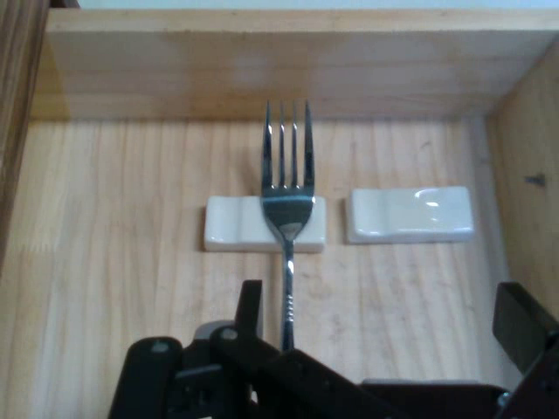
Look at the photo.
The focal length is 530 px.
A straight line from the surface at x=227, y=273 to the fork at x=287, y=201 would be 58 mm long.
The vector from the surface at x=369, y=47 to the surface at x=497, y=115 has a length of 114 mm.
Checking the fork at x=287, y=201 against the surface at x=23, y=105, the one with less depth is the surface at x=23, y=105.
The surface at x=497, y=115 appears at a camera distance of 352 mm.
